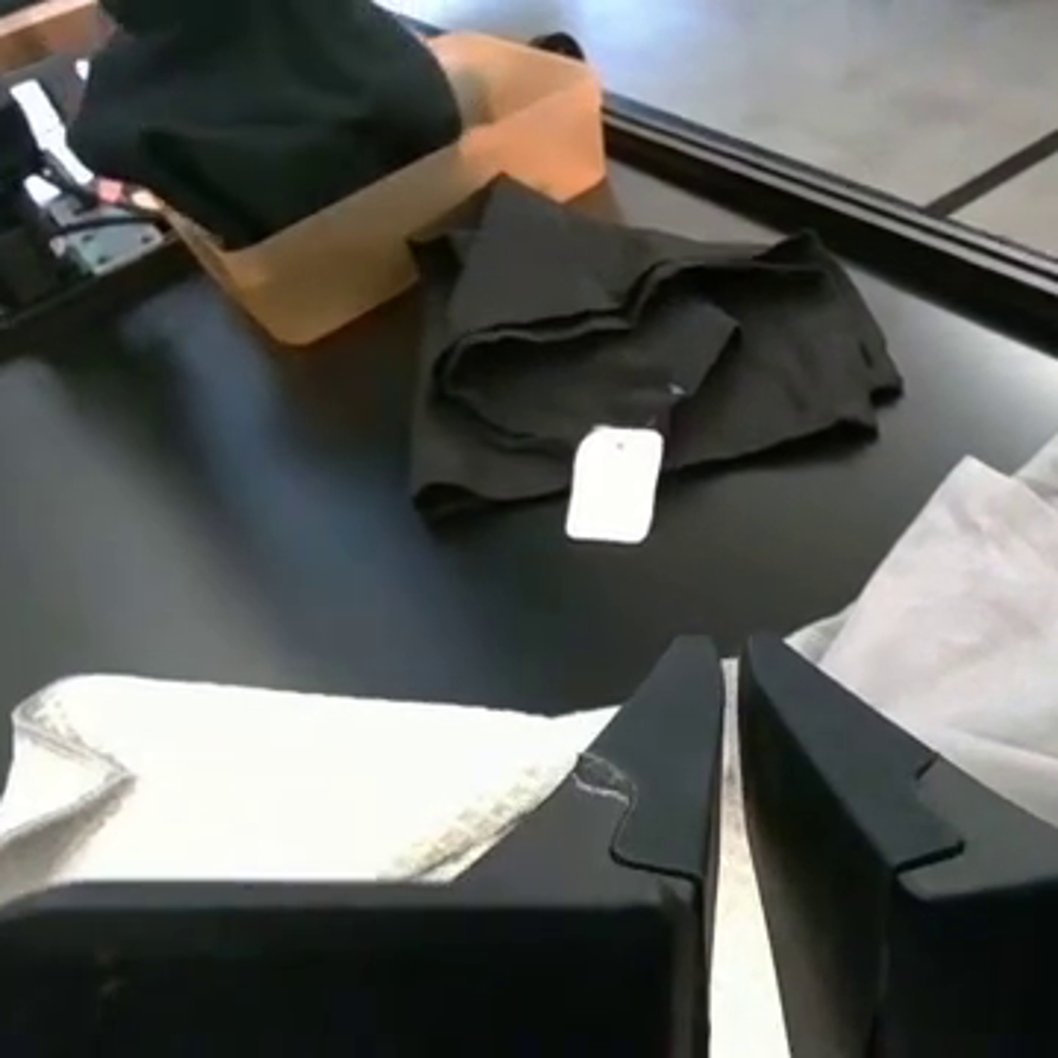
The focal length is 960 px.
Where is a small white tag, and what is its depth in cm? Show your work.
Location: (621, 454)
Edge pixels: (575, 480), (654, 490)
Size in the image = sqrt((654 - 575)^2 + (490 - 480)^2) = 80 px
Physical size ≈ 3.4 cm
Depth = focal length * physical size / size in the image = 960 * 3.4 / 80 = 40.8 cm
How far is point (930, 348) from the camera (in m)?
0.434
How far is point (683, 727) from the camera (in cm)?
8.0
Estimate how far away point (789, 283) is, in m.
0.466
